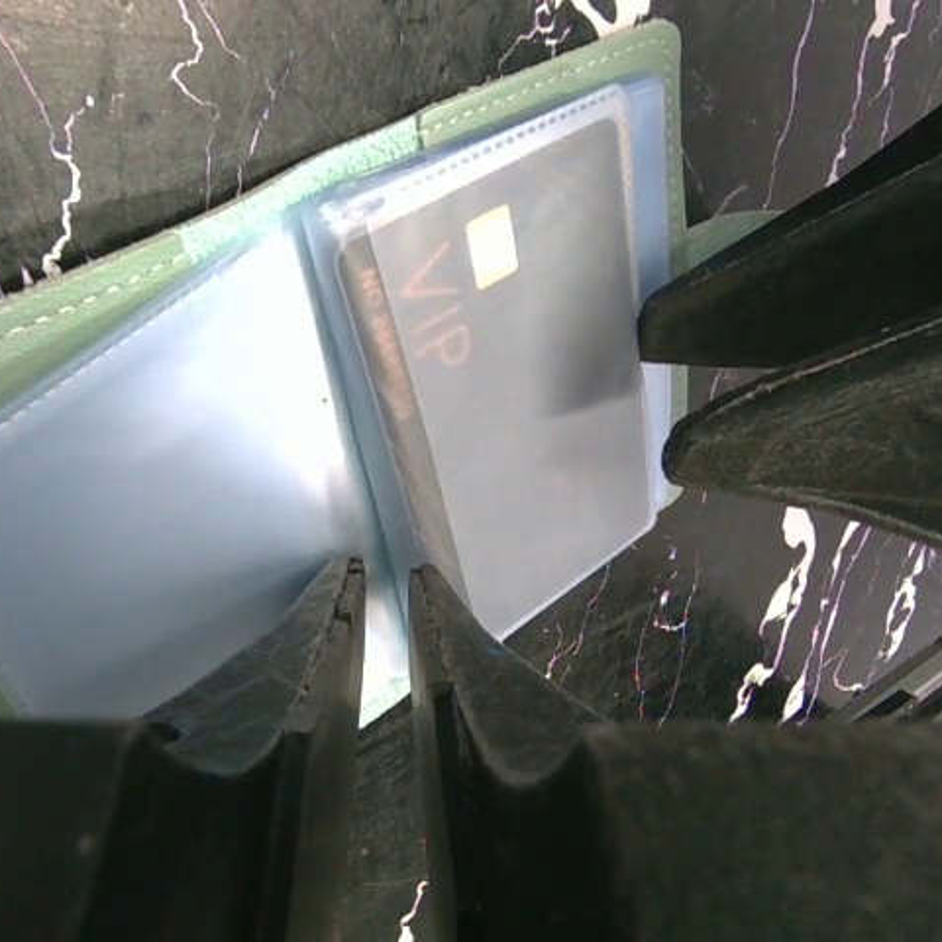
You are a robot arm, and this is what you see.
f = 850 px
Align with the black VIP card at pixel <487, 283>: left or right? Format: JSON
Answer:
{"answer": "right"}
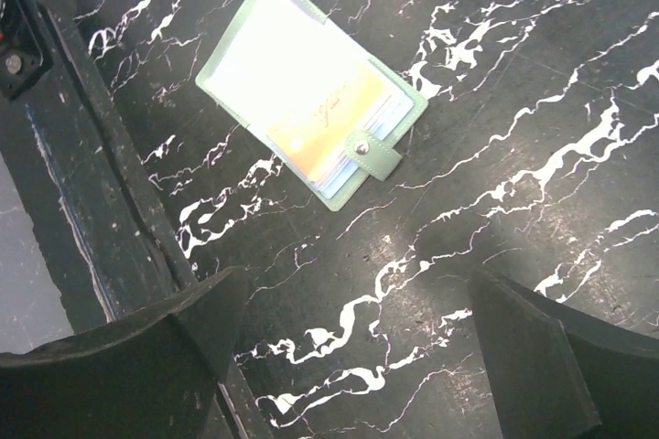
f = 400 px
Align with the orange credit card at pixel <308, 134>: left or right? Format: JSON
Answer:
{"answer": "left"}
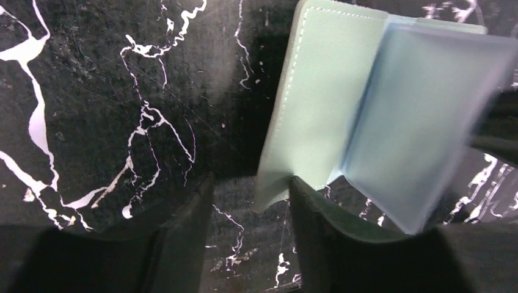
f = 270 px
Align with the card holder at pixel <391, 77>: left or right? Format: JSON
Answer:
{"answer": "right"}
